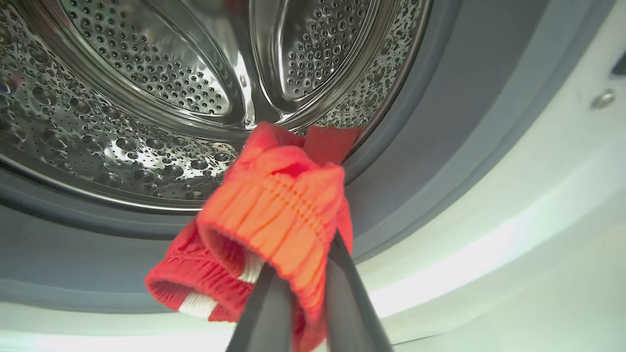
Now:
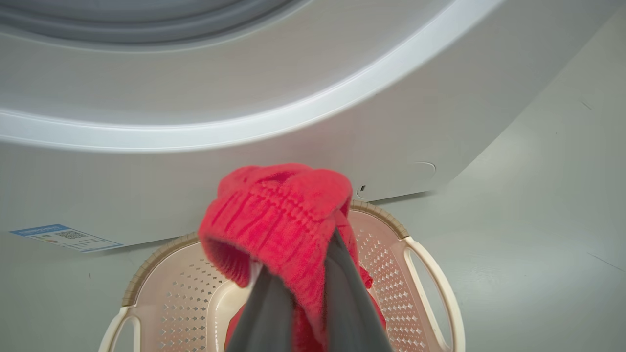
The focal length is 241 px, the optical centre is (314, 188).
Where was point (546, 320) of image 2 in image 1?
out of view
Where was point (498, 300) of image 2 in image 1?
out of view
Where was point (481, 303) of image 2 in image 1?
out of view
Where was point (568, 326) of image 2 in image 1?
out of view
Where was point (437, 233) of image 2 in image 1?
out of view
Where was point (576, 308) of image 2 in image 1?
out of view
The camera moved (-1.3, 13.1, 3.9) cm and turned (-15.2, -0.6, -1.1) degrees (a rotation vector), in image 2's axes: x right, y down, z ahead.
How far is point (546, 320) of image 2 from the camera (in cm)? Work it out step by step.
In image 1: out of view, so can't triangulate
Depth ~ 38.6 cm
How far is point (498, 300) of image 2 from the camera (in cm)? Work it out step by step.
In image 1: out of view, so can't triangulate
Depth ~ 39.0 cm
